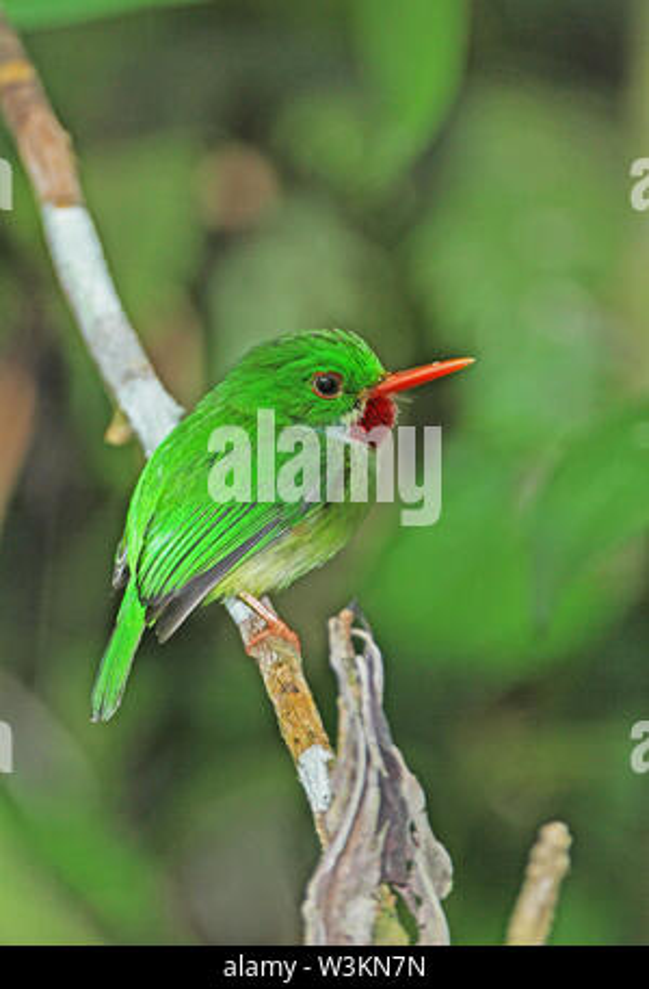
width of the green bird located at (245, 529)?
3.4 cm
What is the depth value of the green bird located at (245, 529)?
35.5 cm
